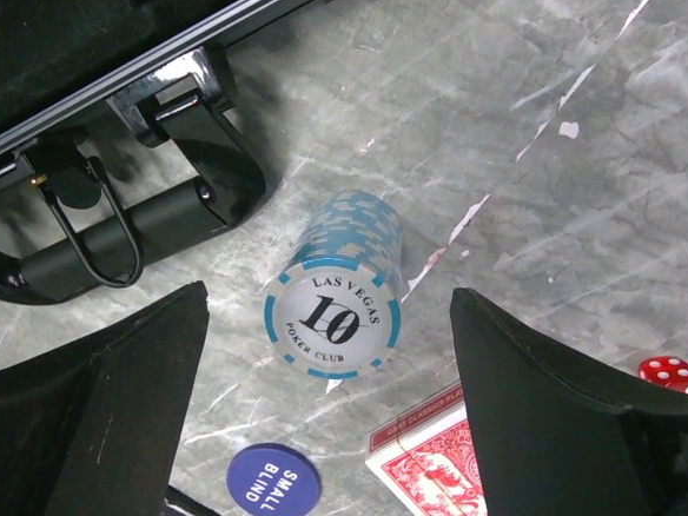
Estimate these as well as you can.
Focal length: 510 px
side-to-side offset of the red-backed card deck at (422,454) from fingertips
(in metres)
That's 0.039 metres right.

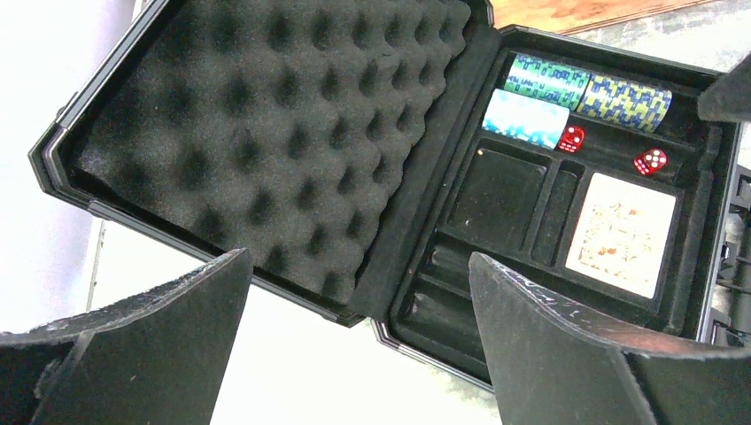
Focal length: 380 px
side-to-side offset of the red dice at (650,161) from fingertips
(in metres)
That's 0.243 metres right.

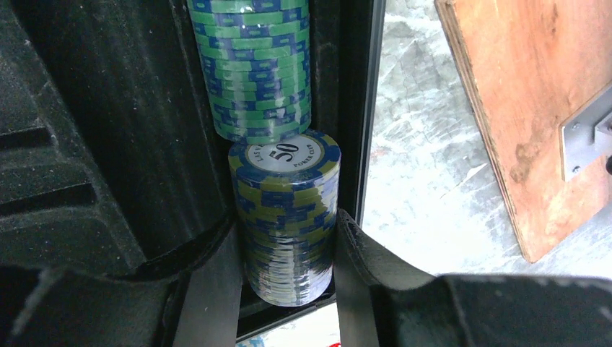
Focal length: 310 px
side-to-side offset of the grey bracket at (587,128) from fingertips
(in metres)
That's 0.257 metres right.

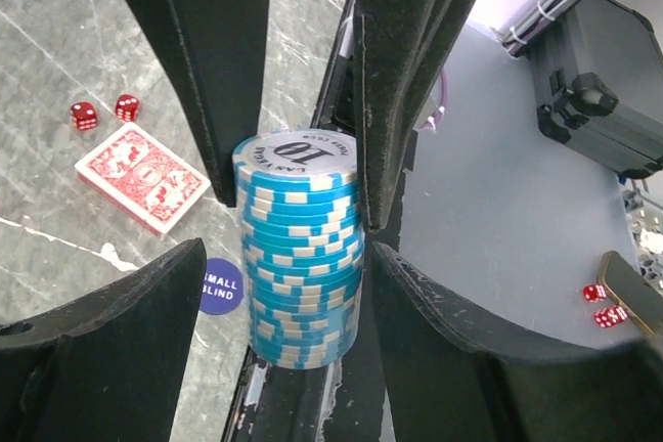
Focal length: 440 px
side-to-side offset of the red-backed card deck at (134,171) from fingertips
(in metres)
That's 0.136 metres left.

